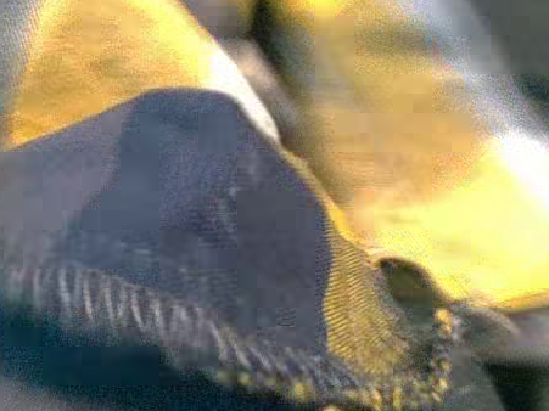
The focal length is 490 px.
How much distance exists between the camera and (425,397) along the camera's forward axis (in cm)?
7.1

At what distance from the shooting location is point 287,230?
0.247 feet

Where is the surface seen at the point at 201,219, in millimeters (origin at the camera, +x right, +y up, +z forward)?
(-10, -2, 66)

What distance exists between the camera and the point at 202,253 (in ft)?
0.211

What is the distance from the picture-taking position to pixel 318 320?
71 millimetres

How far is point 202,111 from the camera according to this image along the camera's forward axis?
0.077m

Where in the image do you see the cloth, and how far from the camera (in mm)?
(213, 235), 66 mm

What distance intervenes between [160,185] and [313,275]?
0.027 metres

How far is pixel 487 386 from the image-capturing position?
0.075 metres

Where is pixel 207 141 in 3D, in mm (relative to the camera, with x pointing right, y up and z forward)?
(-10, 10, 73)

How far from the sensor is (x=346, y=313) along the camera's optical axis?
75mm

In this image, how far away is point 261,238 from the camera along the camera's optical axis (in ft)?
0.234

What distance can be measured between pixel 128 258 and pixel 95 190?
11mm
